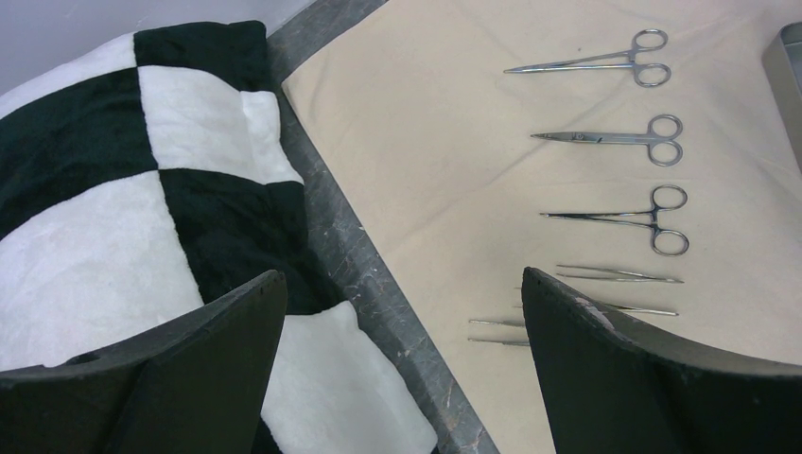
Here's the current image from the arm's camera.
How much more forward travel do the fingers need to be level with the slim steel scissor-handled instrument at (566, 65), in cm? Looks like 32.8cm.
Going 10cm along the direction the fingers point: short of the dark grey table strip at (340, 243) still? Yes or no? yes
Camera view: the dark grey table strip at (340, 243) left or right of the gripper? I'd say left.
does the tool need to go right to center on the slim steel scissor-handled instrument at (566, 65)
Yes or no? yes
